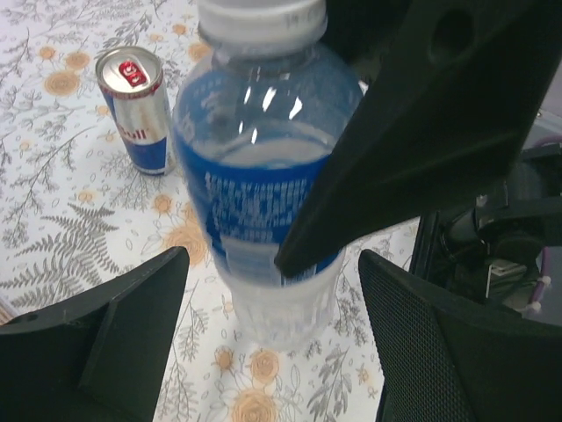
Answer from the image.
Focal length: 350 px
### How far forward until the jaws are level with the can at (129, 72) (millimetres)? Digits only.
181

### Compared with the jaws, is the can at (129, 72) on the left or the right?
left

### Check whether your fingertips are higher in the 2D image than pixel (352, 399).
yes

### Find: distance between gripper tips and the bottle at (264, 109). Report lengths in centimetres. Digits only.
7.6

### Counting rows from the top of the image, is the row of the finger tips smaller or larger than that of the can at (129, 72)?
larger

